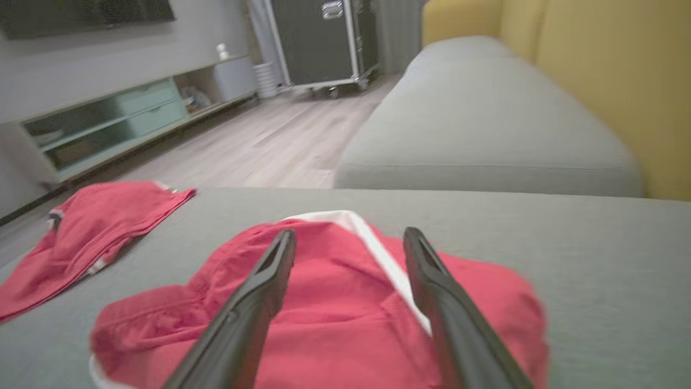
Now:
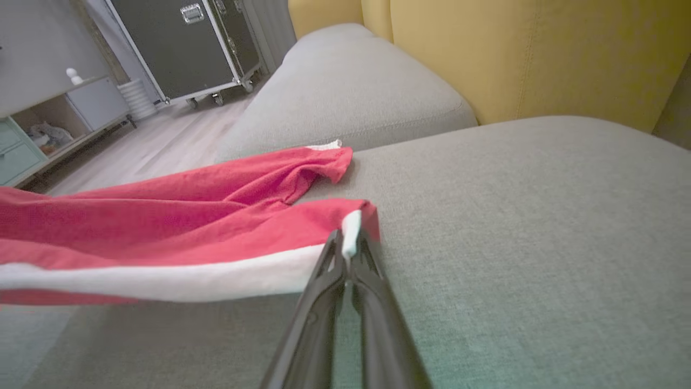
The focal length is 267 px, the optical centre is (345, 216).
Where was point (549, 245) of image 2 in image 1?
out of view
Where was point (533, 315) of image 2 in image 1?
out of view
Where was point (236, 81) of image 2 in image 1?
[354, 78]
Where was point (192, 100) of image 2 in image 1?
[310, 89]
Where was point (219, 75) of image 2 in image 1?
[340, 71]
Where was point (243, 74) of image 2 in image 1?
[362, 73]
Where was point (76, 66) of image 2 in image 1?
[226, 43]
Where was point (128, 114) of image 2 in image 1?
[256, 92]
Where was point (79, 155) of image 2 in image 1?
[211, 119]
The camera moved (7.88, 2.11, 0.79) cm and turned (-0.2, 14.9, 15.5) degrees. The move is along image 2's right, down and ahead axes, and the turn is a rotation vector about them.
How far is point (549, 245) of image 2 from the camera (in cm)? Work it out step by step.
Same point in image 1: out of view, so can't triangulate
Depth by eye ~ 17.8 cm
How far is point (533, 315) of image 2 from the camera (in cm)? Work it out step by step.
Same point in image 1: out of view, so can't triangulate
Depth by eye ~ 14.6 cm
